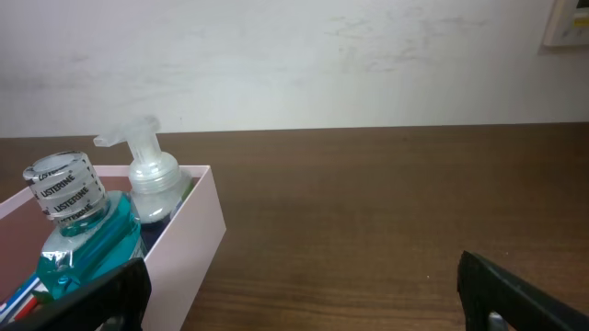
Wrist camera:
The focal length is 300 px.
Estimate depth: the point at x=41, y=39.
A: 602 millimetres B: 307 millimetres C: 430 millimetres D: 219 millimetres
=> A: 602 millimetres
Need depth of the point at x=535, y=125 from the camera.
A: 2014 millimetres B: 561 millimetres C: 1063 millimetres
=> B: 561 millimetres
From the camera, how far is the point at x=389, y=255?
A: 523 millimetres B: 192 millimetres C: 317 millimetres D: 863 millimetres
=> C: 317 millimetres
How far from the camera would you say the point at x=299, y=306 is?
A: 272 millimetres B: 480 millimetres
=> A: 272 millimetres
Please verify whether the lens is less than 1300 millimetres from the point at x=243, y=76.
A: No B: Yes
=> B: Yes
